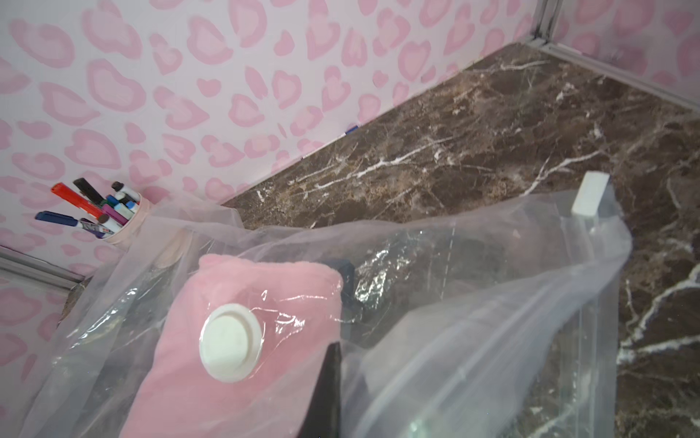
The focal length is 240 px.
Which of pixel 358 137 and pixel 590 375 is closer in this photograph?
pixel 590 375

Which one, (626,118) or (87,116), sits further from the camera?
(87,116)

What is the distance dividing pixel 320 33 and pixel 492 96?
333mm

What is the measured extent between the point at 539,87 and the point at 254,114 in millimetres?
525

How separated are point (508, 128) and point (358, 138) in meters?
0.27

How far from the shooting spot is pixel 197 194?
546mm

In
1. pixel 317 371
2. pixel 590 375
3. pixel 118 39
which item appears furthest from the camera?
pixel 118 39

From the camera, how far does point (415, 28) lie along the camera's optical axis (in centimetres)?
46.8

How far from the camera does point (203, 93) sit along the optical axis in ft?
1.40

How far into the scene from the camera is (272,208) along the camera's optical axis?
48.3 cm

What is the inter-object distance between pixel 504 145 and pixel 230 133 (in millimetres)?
493

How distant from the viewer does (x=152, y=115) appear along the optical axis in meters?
0.42

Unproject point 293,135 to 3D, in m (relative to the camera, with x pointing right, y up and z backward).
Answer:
(-0.106, 0.167, -0.530)

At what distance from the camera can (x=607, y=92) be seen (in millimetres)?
387

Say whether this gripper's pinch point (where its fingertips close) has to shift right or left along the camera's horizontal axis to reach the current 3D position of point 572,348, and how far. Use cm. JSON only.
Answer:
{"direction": "right", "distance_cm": 23.1}

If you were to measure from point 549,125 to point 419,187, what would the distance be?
0.22 metres

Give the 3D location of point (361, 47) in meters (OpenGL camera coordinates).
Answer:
(0.036, 0.300, -0.460)

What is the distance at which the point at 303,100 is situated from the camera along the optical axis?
490 millimetres

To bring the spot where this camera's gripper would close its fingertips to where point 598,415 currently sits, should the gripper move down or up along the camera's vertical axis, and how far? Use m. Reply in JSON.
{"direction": "down", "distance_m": 0.113}

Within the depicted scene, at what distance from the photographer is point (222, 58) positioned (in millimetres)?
403

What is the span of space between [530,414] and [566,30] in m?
0.68

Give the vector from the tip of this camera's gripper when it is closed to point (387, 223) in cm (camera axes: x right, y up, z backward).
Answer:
(7.0, 4.3, -28.8)

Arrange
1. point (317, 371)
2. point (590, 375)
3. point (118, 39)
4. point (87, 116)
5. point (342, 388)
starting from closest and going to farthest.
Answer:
point (342, 388)
point (317, 371)
point (590, 375)
point (118, 39)
point (87, 116)

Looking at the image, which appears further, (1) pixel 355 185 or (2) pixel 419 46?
(2) pixel 419 46

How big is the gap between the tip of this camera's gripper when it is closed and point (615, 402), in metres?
0.29

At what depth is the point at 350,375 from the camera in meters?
0.08

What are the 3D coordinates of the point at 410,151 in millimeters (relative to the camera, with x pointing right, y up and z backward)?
(125, 115, -450)
